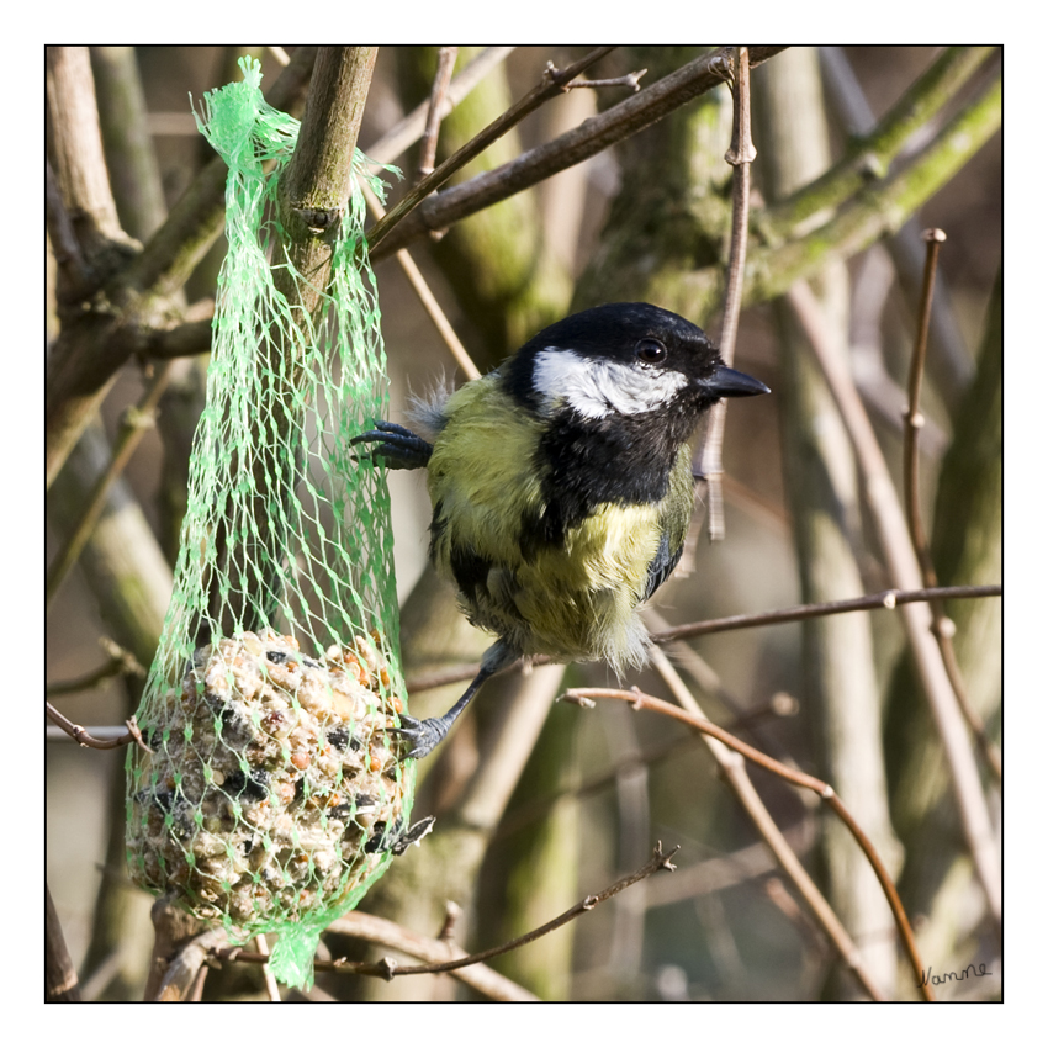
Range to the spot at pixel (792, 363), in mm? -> 449 millimeters
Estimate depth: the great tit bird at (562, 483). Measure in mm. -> 320 millimeters
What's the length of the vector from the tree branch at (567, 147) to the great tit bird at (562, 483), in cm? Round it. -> 6 centimeters
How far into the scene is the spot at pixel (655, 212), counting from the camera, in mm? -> 385 millimeters
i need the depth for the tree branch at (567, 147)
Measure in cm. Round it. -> 30 centimeters
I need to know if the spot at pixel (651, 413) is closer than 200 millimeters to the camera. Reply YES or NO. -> NO
